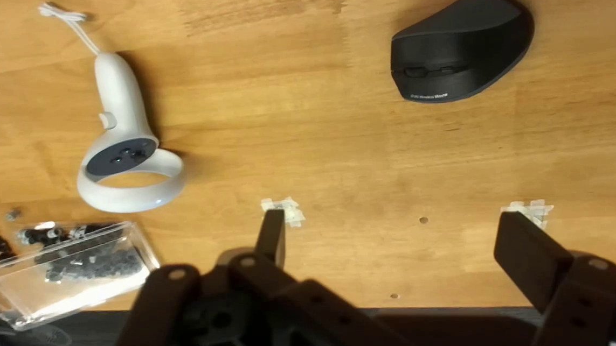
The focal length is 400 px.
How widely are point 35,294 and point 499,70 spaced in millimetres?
593

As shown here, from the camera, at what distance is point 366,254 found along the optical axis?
473 mm

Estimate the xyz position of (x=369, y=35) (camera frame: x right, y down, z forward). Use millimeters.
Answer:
(50, -112, 323)

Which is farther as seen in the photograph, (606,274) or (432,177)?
(432,177)

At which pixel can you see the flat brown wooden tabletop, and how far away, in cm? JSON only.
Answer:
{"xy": [318, 145], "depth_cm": 39.3}

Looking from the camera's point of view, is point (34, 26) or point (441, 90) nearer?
point (441, 90)

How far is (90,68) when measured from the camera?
380 mm

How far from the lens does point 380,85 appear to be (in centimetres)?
34.7

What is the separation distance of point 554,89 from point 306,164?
0.755ft

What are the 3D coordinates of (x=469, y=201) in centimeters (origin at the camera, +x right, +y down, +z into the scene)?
(16.7, 3.0, 40.5)

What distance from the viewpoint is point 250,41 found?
13.43 inches

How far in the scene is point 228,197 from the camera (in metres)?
0.450

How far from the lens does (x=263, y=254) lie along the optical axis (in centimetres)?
12.2

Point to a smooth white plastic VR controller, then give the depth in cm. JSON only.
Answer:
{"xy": [121, 91], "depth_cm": 36.2}

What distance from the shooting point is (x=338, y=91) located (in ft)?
1.167

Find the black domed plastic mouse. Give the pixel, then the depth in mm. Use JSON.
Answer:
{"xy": [461, 48], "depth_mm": 285}

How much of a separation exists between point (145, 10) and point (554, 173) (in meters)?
0.398

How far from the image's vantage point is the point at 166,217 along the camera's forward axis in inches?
19.18

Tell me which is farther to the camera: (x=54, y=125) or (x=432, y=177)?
(x=54, y=125)

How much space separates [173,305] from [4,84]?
43.1cm
